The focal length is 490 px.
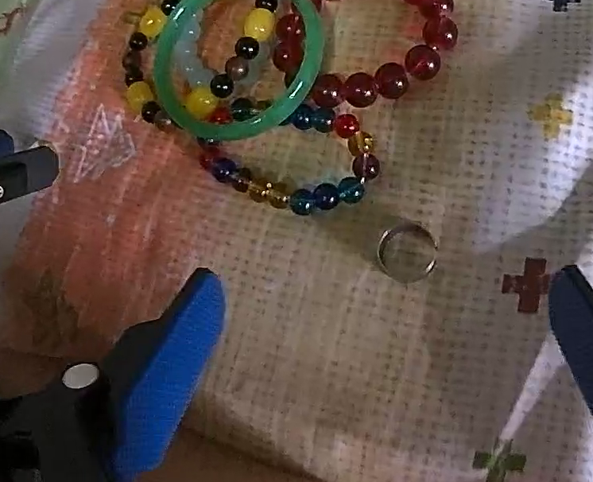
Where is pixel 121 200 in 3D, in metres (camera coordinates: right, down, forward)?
(-0.078, -0.015, 0.206)

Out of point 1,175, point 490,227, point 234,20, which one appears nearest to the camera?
point 490,227

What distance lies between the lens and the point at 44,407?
0.245ft

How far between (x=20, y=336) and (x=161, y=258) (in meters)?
0.10

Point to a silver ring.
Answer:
(408,253)

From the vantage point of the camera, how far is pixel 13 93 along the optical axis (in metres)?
0.25

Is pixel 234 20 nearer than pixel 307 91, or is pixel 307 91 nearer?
pixel 307 91

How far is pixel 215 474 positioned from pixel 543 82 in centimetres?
17.2

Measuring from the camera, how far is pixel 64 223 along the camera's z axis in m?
0.21

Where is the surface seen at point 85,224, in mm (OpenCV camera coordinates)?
(-97, -4, 210)

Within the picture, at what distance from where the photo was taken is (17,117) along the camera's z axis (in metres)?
0.24

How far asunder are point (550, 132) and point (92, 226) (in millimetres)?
192

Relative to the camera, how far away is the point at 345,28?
0.611 feet

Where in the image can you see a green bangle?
(238, 52)

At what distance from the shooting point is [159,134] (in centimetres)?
20.8

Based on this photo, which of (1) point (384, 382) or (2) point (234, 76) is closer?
(1) point (384, 382)

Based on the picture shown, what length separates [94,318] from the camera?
0.20 metres

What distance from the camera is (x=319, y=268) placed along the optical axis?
171 mm

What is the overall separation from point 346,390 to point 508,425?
0.05 m
